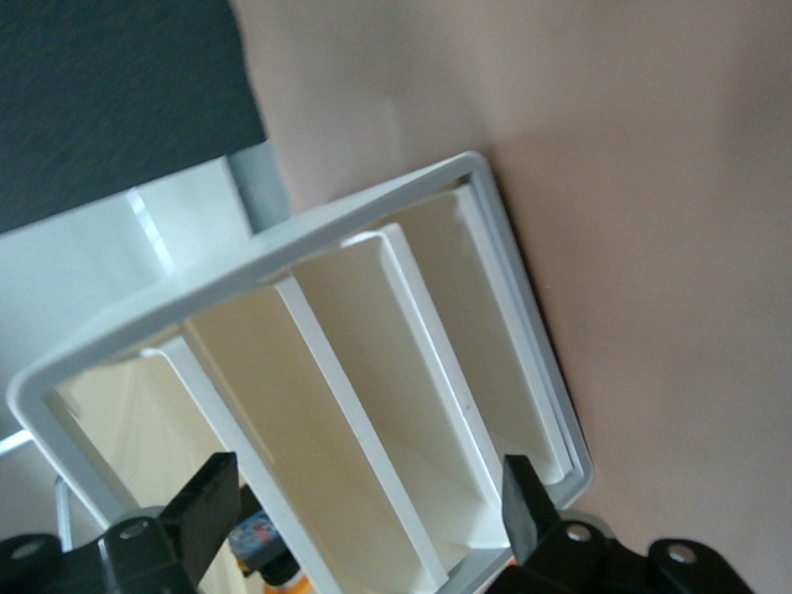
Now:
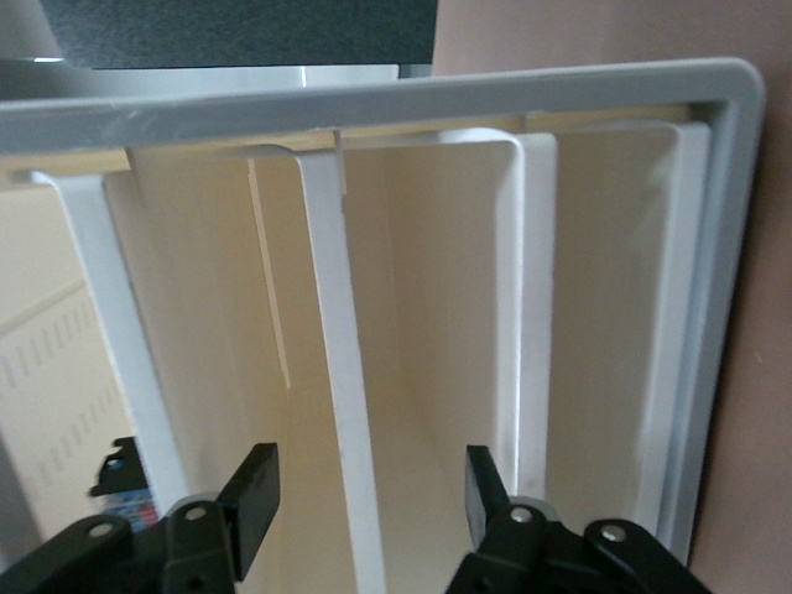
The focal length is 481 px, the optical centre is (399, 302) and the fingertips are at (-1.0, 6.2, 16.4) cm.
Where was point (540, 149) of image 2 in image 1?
[394, 232]
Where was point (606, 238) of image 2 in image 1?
[449, 255]
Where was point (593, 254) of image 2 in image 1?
[446, 267]
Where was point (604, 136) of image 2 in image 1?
[422, 206]
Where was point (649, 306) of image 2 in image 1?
[486, 283]
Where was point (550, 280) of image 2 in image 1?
[428, 294]
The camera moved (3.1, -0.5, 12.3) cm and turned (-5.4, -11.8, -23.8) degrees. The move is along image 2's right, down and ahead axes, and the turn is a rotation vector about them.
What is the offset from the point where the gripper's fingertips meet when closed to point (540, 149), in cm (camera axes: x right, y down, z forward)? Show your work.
Same point in image 1: (394, 232)
Lens distortion: small
Without the rotation = (394, 232) rotated by (5.4, 11.8, 23.8) degrees = (532, 209)
Disparity in y = 209 - 149 = 60 px
Pixels from centre = 209 - 302 = -93 px
Depth = (focal length · move down - pixels from centre · move ahead) / disparity = (481 · (-0.5) - (-93) · 12.3) / 60 = (-240.5 - (-1143.9)) / 60 = 903.4 / 60 = 15.1 cm
Right of the camera = (x - centre x) · depth / focal length = (540 - 399) · 15.1 / 481 = 4.4 cm
Down from the camera = (y - centre y) · depth / focal length = (149 - 302) · 15.1 / 481 = -4.8 cm
From the fingertips = (right, down, depth) - fingertips = (4.4, -4.8, 15.1) - (-1.0, 6.2, 16.4) = (5.4, -11.0, -1.3) cm
Between the fingers? no
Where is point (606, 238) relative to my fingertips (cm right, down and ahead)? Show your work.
Same point in image 1: (449, 255)
Lens distortion: small, but the point shifts too little to triangulate reliably
Estimated depth ≈ 21.6 cm
Right of the camera = (x - centre x) · depth / focal length = (606 - 399) · 21.6 / 481 = 9.3 cm
Down from the camera = (y - centre y) · depth / focal length = (238 - 302) · 21.6 / 481 = -2.9 cm
From the fingertips = (right, down, depth) - fingertips = (9.3, -2.9, 21.6) - (-1.0, 6.2, 16.4) = (10.3, -9.1, 5.2) cm
Between the fingers? no
